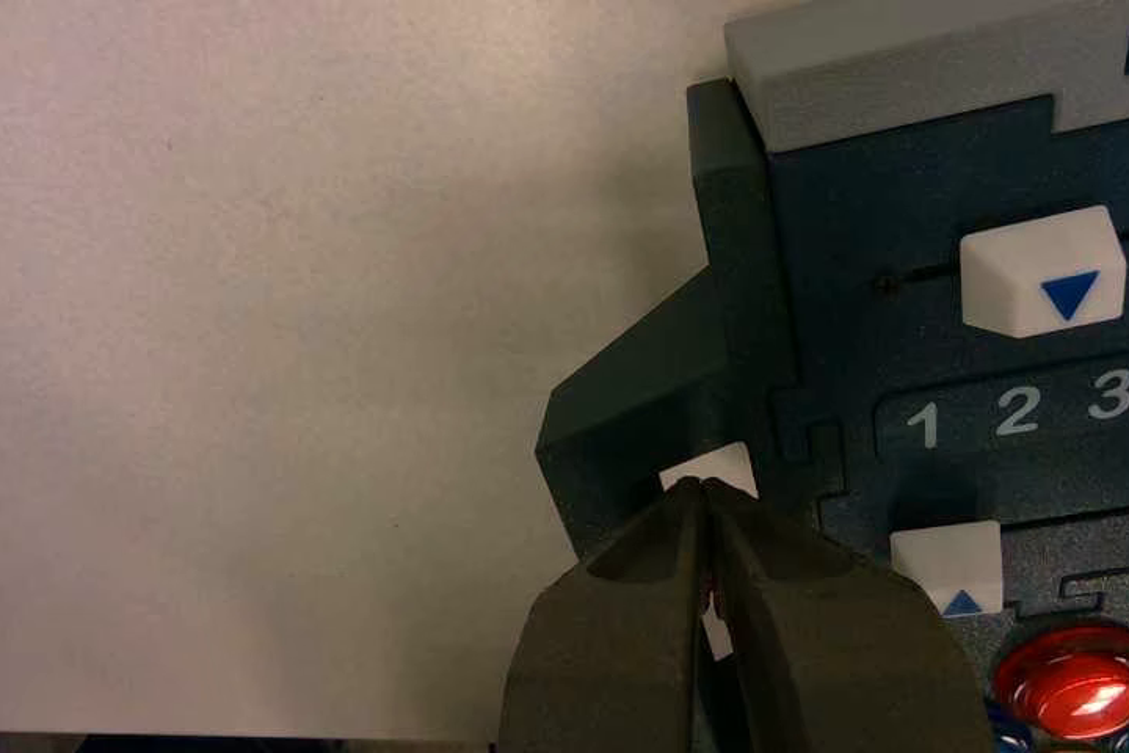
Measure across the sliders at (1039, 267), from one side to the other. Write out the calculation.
Actual size ≈ 1.5 cm
Edges: (1030, 220), (1052, 332)
Size in pixels = √((1052 - 1030)² + (332 - 220)²) = 114 px
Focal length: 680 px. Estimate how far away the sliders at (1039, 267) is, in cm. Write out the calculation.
Distance = focal length × actual size / size in pixels = 680 × 1.5 / 114 = 8.9 cm
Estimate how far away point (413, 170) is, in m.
0.181
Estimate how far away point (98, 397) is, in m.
0.224
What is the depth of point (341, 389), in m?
0.218
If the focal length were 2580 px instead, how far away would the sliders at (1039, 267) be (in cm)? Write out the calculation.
Distance = focal length × actual size / size in pixels = 2580 × 1.5 / 114 = 33.9 cm
